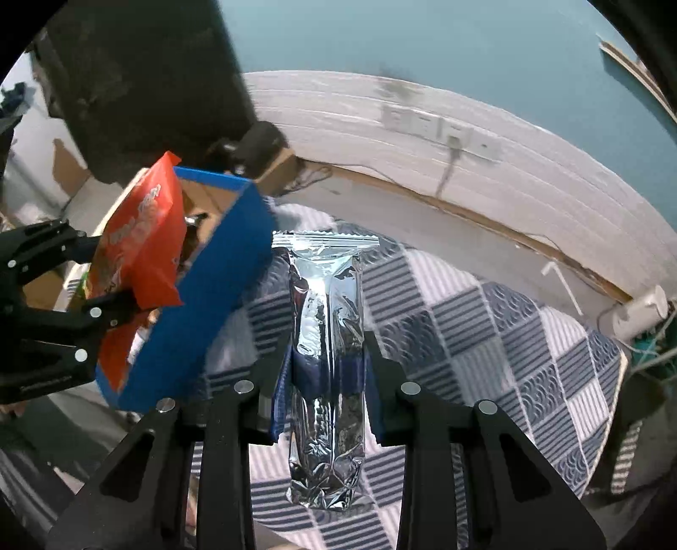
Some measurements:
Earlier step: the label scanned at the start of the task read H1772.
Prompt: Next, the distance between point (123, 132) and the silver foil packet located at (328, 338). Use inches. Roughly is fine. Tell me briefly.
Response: About 30 inches, straight-line.

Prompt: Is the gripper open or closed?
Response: The gripper in the centre is closed on the packet between its jaws.

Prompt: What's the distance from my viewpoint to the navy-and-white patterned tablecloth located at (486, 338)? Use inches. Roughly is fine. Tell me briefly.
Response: 11 inches.

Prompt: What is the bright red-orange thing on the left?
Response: A shiny packet with pale lettering

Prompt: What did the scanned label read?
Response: The scanned label read H1772.

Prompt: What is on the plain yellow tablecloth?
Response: The tablecloth isn't plain yellow; it has a navy, grey and white patchwork pattern, and a shiny packet is seen over it.

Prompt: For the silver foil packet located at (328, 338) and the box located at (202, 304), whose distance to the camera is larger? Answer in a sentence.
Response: The box is deeper.

